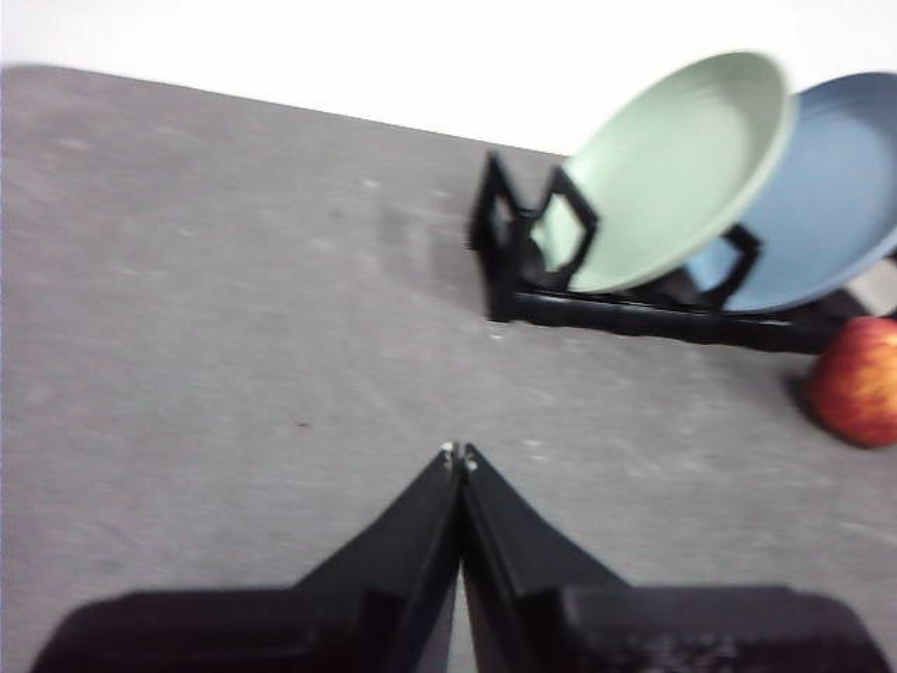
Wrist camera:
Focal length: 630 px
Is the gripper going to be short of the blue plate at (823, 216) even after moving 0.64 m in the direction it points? no
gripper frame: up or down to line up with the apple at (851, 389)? down
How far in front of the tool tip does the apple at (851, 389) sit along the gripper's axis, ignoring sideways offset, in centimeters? 22.6 cm
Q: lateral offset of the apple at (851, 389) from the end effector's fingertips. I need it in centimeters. 23.0 cm to the right
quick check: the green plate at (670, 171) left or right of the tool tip right
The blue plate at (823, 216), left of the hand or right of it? right
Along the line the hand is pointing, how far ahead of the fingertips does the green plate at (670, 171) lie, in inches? 14.0 in
